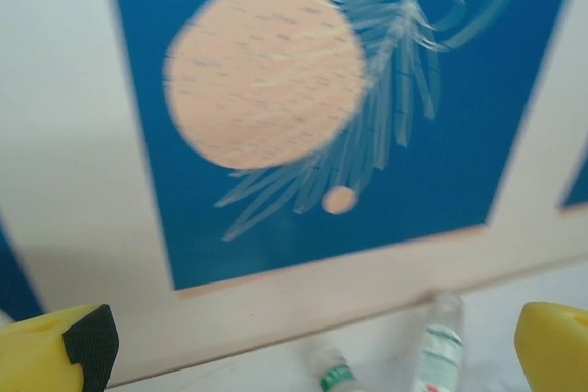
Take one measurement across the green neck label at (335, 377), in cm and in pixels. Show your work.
Actual size ≈ 3.8 cm
Opposite edges: (320, 385), (350, 370)
Apparent size = sqrt((350 - 320)^2 + (385 - 370)^2) = 34 px
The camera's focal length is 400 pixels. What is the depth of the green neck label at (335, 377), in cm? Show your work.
Distance from the camera = focal length * actual size / apparent size = 400 * 3.8 / 34 = 44.7 cm
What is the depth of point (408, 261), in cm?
54.2
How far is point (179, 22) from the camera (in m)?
0.300
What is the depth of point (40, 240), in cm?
35.9
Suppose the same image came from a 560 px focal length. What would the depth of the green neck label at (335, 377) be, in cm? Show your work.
Distance from the camera = focal length * actual size / apparent size = 560 * 3.8 / 34 = 62.6 cm
